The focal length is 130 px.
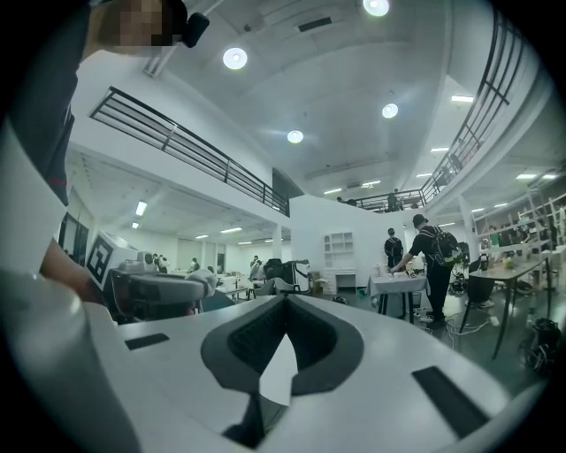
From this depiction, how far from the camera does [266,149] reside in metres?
5.834

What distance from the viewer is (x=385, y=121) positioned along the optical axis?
4.142m

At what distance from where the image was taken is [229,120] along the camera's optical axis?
13.357 ft

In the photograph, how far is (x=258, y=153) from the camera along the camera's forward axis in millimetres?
5441

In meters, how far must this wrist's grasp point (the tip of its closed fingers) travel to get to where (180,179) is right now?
3.517

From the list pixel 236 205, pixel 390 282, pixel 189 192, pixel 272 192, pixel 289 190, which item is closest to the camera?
pixel 390 282

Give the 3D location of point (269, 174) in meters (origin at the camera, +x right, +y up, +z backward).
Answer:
(-0.692, 2.441, -5.918)

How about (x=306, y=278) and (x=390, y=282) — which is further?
(x=306, y=278)

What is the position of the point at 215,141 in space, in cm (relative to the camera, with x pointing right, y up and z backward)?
(-219.3, 274.8, -353.6)

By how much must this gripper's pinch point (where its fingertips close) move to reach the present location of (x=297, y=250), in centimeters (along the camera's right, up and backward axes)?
(56.9, -93.7, -540.7)

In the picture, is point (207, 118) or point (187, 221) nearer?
point (207, 118)

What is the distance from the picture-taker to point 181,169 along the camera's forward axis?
2.469 m

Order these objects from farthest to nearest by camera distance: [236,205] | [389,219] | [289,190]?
[289,190] → [389,219] → [236,205]

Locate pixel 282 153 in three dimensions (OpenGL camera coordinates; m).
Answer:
(-0.082, 3.681, -6.143)

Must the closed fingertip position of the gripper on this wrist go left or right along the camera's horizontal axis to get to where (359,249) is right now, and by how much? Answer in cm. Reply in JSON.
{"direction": "right", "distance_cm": 277.2}

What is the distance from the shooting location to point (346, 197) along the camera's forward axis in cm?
969.9

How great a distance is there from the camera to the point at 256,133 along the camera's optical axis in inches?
193.55

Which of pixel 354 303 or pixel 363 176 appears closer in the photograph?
pixel 354 303

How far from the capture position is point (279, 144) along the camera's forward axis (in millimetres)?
5633

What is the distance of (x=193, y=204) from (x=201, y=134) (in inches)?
85.68

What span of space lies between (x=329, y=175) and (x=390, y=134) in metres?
4.196

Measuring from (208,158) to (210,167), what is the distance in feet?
0.990

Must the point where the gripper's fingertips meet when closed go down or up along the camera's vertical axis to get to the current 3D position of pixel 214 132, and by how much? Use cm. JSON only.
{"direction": "up", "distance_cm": 315.3}

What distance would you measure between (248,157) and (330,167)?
4.824 metres

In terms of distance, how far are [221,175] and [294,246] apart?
386.5 centimetres

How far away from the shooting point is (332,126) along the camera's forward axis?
476.2cm

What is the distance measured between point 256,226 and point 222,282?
336.6 centimetres
